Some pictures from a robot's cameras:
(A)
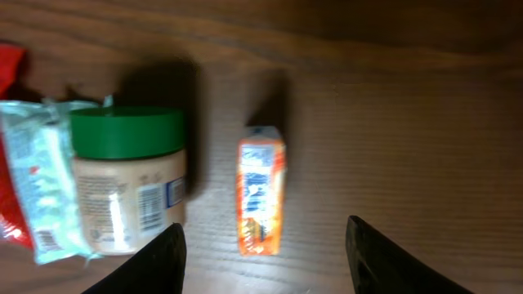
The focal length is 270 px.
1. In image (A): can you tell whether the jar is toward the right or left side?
Left
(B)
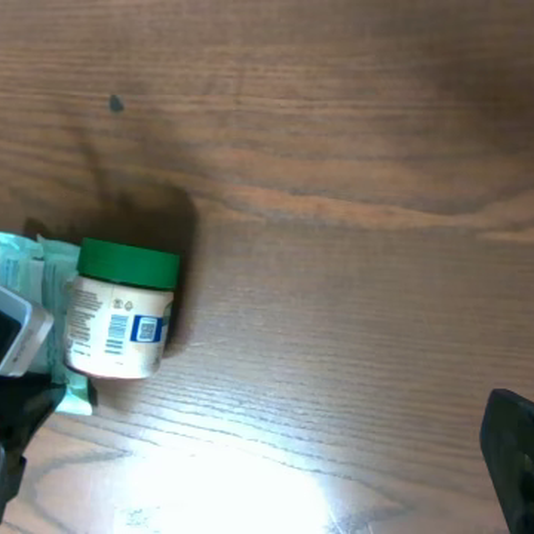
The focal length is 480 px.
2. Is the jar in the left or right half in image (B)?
Left
